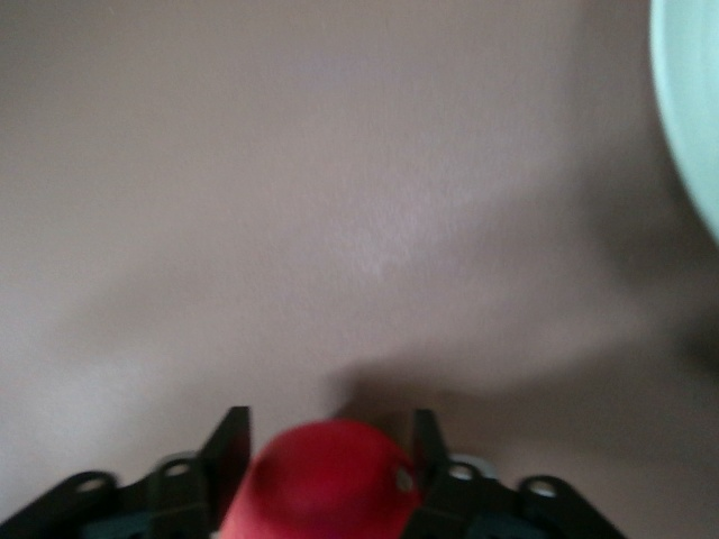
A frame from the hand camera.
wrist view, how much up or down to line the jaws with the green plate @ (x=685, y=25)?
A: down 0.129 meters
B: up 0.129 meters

B

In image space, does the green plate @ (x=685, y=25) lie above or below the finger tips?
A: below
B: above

B

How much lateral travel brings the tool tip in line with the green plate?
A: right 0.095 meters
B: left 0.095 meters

A

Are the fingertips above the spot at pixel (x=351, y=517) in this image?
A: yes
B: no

A

